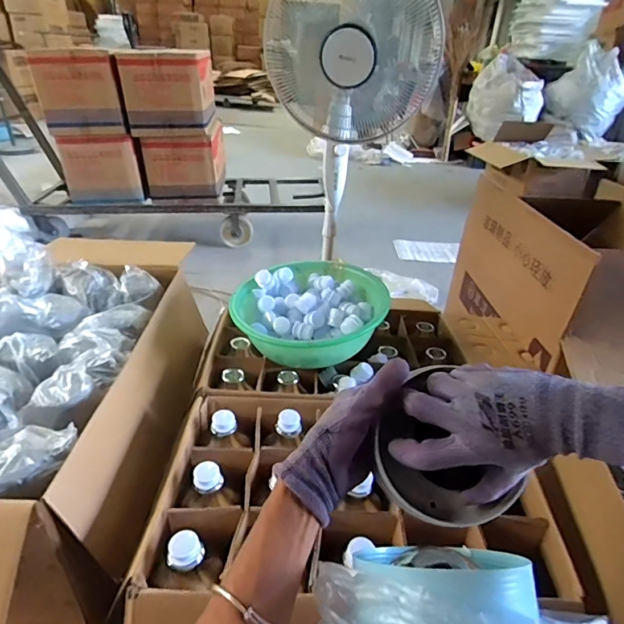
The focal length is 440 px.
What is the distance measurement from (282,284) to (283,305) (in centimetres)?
6.4

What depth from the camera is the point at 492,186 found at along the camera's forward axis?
3.893 ft

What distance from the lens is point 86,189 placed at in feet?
6.05

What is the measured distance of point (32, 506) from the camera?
54.6 cm

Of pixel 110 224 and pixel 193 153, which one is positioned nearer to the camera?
pixel 193 153

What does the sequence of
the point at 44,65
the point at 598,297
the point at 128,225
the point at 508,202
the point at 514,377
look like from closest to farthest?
the point at 514,377 < the point at 598,297 < the point at 508,202 < the point at 44,65 < the point at 128,225

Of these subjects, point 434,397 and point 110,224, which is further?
point 110,224

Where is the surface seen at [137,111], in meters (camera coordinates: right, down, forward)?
(-0.667, -0.765, 1.682)

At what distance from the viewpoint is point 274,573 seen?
31.2 centimetres

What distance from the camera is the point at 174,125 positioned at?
1749 millimetres

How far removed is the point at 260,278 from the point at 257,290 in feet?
0.09

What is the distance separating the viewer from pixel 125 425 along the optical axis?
750 mm

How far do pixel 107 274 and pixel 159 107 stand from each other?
942 mm

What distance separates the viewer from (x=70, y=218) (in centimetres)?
204.1

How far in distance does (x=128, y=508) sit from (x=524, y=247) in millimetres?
979

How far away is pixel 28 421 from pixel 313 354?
49.3 cm

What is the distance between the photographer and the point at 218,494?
66.7 cm

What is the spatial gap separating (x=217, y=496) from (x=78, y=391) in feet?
0.94

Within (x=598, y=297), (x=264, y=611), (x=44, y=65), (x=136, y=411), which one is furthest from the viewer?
(x=44, y=65)

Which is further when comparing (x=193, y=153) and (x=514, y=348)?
(x=193, y=153)

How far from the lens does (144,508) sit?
28.46 inches

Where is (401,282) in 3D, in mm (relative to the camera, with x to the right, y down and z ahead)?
(394, -130, 1945)

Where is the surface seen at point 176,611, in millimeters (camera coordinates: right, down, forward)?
(-154, 340, 500)
